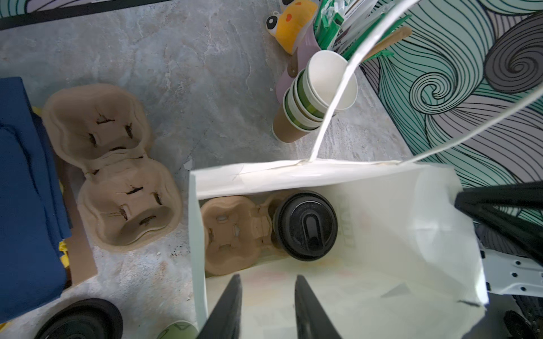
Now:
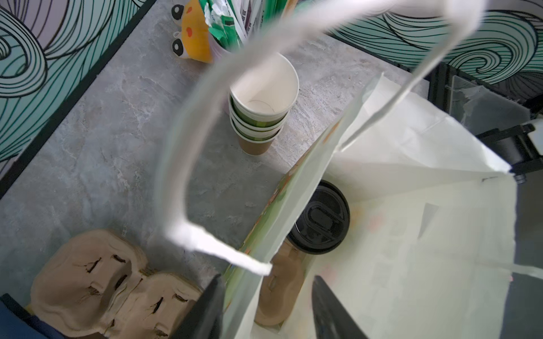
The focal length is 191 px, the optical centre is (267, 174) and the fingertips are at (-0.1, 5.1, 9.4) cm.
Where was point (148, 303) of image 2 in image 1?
[132, 180]
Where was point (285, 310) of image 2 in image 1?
[224, 269]
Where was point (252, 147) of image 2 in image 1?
[285, 128]
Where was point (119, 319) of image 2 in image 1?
[104, 172]
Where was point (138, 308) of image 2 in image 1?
[123, 177]
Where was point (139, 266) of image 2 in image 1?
[146, 146]
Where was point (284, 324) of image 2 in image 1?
[219, 278]
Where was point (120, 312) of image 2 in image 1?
[109, 167]
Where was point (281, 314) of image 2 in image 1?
[219, 268]
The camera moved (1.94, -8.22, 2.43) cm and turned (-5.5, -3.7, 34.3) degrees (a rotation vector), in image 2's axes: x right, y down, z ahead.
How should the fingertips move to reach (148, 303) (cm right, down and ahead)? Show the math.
Same point in image 1: (132, 180)
Lens distortion: small, but non-square pixels can throw off triangulation
Estimated depth: about 26.2 cm
Right of the camera: about -16.4 cm
Down from the camera: about 16.6 cm
From the fingertips = (right, down, depth) - fingertips = (-16.4, 16.6, 26.2) - (-0.1, 5.1, 9.4) = (-16.3, 11.5, 16.8) cm
Would the fingertips close on that exact spot? no
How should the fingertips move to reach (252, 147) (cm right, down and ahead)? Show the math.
Same point in image 1: (285, 128)
Lens distortion: small
Without the rotation = (285, 128) rotated by (5.5, 3.7, -34.3) degrees = (262, 103)
Disparity in y = 103 - 147 = -44 px
Pixels from centre = 103 - 174 = -71 px
Depth = (focal length * move down - pixels from centre * move ahead) / disparity = (191 * (-8.22) - (-71) * 2.43) / (-44) = (-1570.02 - (-172.53)) / (-44) = -1397.49 / (-44) = 31.8 cm
Right of the camera: about -2.4 cm
Down from the camera: about -4.2 cm
From the fingertips = (right, down, depth) - fingertips = (-2.4, -4.2, 31.8) - (-0.1, 5.1, 9.4) = (-2.3, -9.3, 22.4) cm
Would the fingertips close on that exact spot? no
